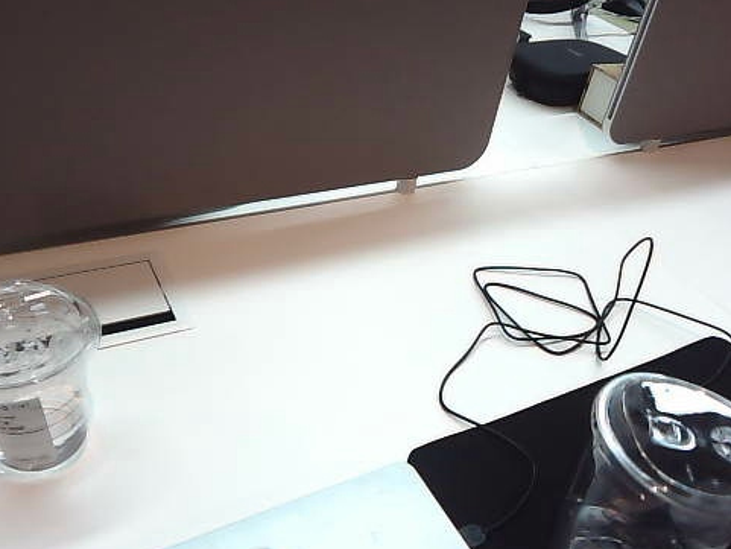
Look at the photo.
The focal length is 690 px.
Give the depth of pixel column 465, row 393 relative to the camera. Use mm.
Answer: 572 millimetres
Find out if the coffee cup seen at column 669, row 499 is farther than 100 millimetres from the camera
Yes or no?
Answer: Yes
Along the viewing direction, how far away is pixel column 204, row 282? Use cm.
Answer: 64.6 centimetres
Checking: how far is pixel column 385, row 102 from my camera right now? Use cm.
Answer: 72.5 centimetres
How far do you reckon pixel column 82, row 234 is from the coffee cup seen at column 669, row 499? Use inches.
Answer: 22.3 inches
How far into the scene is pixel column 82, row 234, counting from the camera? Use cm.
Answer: 67.6 centimetres
